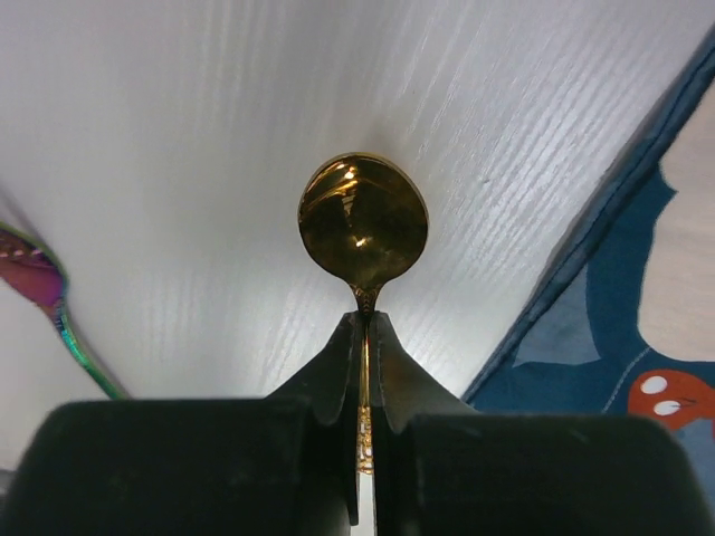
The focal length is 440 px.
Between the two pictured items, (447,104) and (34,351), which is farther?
(34,351)

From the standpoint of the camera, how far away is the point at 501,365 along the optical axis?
0.547 ft

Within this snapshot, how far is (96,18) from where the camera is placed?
108mm

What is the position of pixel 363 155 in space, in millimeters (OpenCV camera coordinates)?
(0, -31, 122)

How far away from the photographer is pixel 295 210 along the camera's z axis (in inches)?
5.35

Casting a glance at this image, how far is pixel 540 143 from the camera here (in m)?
0.117

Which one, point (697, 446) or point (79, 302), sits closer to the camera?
point (79, 302)

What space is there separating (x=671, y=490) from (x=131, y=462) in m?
0.038

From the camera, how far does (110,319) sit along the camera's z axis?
0.171 meters

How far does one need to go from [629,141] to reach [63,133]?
16.0cm

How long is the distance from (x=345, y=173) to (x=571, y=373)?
0.116m

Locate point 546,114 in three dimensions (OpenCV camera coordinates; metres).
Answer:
(0.048, -0.040, 0.113)

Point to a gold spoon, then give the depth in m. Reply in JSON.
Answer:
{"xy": [363, 218], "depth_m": 0.123}

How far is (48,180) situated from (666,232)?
0.191 m

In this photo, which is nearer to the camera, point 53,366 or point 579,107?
point 579,107

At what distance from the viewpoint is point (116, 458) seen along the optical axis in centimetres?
3.2

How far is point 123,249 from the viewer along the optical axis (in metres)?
0.150

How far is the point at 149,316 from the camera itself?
16.8 cm
